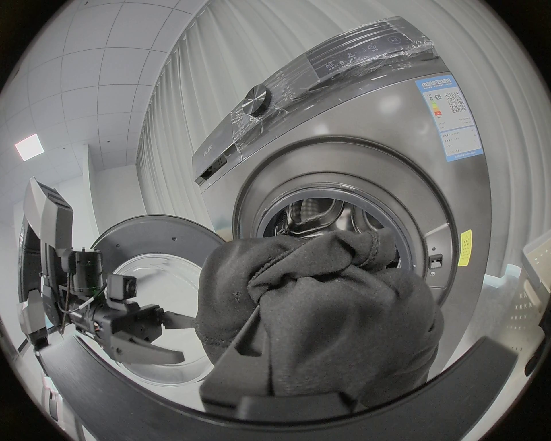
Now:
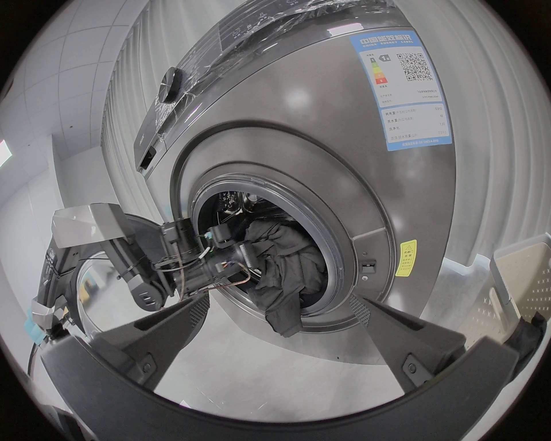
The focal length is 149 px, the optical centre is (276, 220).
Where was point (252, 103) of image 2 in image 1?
[347, 123]
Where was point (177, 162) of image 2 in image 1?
[254, 171]
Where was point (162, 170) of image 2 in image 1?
[230, 179]
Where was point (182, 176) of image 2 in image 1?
[254, 185]
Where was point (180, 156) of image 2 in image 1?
[260, 165]
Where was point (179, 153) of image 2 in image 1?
[259, 162]
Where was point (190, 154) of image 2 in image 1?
[269, 164]
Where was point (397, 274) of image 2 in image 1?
[459, 264]
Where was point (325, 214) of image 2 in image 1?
[402, 215]
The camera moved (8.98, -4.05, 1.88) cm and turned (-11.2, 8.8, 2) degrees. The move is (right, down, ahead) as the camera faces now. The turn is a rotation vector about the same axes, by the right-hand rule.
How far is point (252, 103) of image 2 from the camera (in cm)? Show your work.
Match in image 1: (347, 123)
Lens distortion: too large to triangulate
Depth by eye ≈ 13.0 cm
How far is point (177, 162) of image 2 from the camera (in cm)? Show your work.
Match in image 1: (254, 171)
Lens distortion: too large to triangulate
Depth by eye ≈ 22.5 cm
